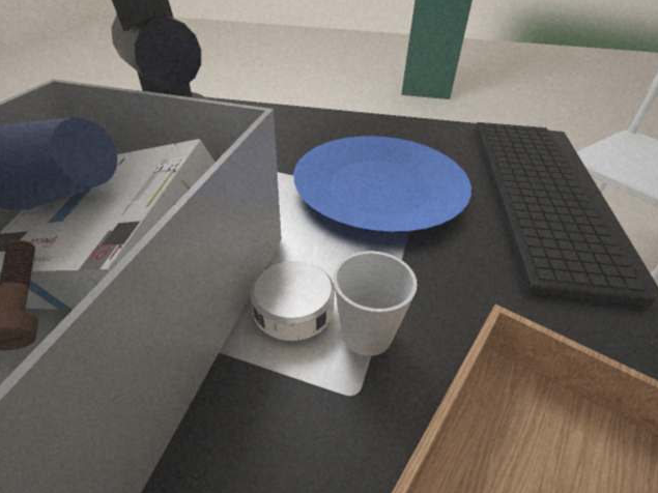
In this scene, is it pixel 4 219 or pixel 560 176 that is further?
pixel 560 176

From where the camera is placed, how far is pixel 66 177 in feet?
1.08

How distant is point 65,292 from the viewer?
34.9cm

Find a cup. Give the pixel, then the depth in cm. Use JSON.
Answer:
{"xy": [372, 290], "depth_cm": 40.4}

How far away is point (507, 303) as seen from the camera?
1.451 feet

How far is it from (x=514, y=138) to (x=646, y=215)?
1.68 meters

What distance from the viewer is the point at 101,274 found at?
303 mm

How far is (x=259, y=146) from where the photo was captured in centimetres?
38.7

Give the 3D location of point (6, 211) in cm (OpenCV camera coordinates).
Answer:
(-33.6, -3.6, 41.9)

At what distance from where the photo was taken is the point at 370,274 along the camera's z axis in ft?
1.29

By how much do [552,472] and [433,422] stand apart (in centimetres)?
11.4

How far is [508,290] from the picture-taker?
0.46 m

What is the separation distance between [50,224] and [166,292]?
18.8cm

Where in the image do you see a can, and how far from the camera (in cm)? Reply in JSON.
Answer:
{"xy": [292, 300], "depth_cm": 39.1}

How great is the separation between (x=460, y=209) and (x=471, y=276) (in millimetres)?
106

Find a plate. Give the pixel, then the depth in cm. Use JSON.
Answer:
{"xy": [382, 183], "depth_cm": 61.2}

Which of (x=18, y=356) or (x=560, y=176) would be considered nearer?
(x=18, y=356)

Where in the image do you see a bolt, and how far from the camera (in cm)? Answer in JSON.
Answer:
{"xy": [15, 297], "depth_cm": 30.2}

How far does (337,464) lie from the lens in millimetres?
313

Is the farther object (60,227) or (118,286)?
(60,227)

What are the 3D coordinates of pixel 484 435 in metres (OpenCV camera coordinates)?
(0.128, 0.155, 0.330)
